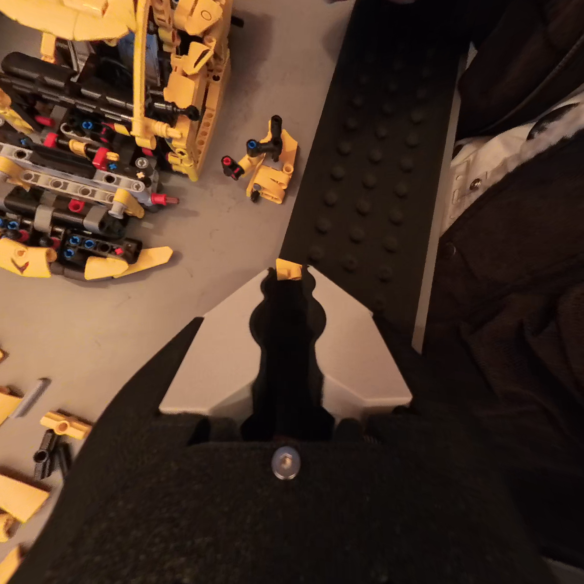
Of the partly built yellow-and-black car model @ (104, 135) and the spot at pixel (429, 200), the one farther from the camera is the spot at pixel (429, 200).
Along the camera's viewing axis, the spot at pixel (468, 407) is 17.9 cm out.
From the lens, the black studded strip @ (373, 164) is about 17.8 cm away.
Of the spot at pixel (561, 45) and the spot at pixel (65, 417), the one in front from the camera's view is the spot at pixel (65, 417).
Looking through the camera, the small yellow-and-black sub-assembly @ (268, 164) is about 17.6 cm away.
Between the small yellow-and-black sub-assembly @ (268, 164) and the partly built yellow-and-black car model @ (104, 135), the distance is 9.8 cm.
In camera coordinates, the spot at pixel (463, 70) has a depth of 23.2 cm.
